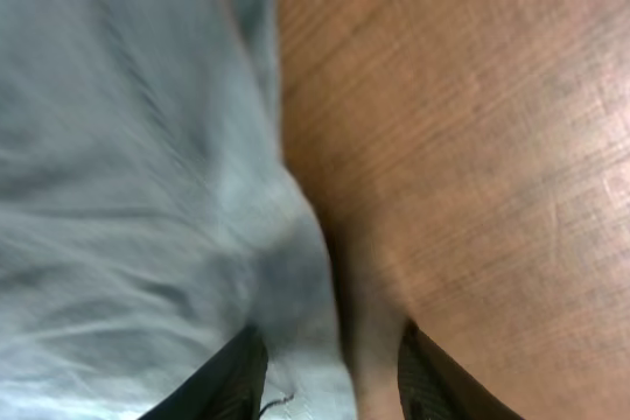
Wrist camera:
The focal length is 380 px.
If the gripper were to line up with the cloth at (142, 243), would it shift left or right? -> left
